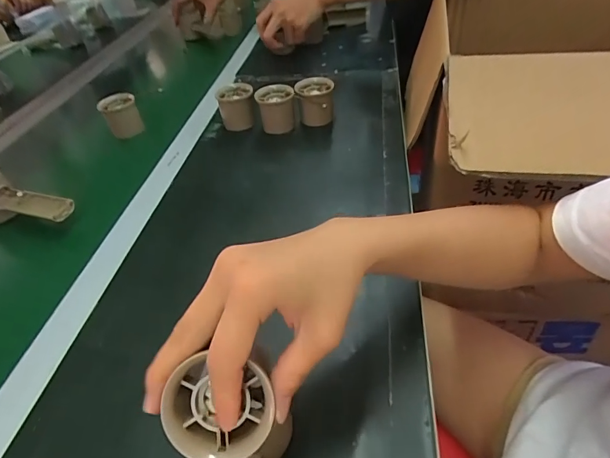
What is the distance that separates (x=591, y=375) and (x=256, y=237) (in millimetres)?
395

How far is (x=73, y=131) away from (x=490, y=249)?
6.310 feet

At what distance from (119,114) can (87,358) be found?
41.5 centimetres

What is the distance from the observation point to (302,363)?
0.20m

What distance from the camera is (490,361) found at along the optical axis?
0.47m

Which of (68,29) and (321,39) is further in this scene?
(68,29)

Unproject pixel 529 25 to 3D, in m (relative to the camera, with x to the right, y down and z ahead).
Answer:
(0.378, -0.342, 0.659)

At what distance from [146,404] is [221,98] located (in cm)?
46.4

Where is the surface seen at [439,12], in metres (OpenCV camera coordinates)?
(0.237, -0.381, 0.689)

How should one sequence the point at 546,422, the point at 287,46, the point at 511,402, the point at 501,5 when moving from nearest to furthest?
the point at 546,422, the point at 511,402, the point at 501,5, the point at 287,46

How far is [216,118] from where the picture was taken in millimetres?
639

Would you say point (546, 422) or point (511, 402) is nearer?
point (546, 422)

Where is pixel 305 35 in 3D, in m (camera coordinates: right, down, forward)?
(0.000, -0.375, 0.758)

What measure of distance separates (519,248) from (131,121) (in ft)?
1.91

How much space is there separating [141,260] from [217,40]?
2.671 feet

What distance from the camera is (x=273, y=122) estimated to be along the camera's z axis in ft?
1.86

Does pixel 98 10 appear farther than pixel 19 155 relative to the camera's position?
No

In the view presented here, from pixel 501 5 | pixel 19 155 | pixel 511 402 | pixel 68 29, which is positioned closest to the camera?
pixel 511 402

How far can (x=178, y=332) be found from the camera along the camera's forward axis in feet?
0.67

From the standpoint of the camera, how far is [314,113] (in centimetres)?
57.9

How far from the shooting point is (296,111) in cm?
57.4

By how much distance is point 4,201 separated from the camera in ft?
1.57

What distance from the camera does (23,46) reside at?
1.09m
